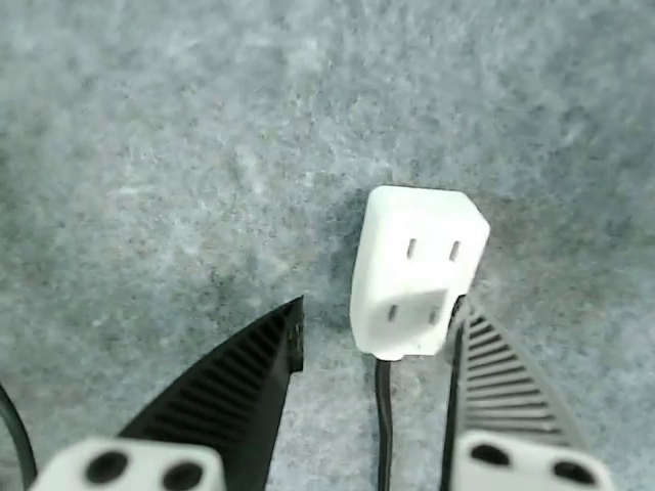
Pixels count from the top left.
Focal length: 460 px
[request] camera to the point at (145, 187) longer than camera to the point at (467, 315)?
[reply] Yes
[request] What's the range from the camera to the point at (198, 159) in centimeters? Digits only.
[reply] 13.3
[request] Please give distance of the point at (137, 16) from the point at (119, 353). Use centimeters. Digits only.
[reply] 11.1
[request] Depth order question: does the point at (137, 16) come after the point at (171, 190) going away from the camera?
[reply] No
[request] how far the point at (467, 315) from the point at (198, 159)
Use centimeters. Digits only.
[reply] 8.5
[request] how far is the point at (426, 191) from the point at (145, 187) in real life
Use centimeters. Digits only.
[reply] 8.2
[request] Please tell me the depth of the point at (119, 353) as seen from the camera. Use centimeters. Digits only.
[reply] 16.5
